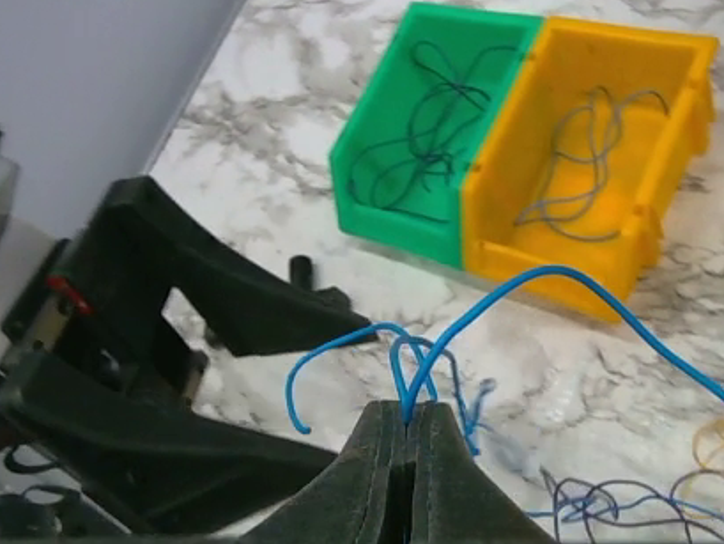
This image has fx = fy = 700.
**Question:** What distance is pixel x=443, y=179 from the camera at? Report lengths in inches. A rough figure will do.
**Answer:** 22

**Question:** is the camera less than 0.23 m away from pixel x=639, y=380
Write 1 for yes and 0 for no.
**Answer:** 0

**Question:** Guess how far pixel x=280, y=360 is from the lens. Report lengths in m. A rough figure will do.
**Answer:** 0.58

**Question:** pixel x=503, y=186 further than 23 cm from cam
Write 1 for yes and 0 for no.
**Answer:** 1

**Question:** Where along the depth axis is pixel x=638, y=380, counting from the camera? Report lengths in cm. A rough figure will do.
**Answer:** 43

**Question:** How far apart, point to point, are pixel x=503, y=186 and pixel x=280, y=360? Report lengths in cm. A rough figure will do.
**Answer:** 24

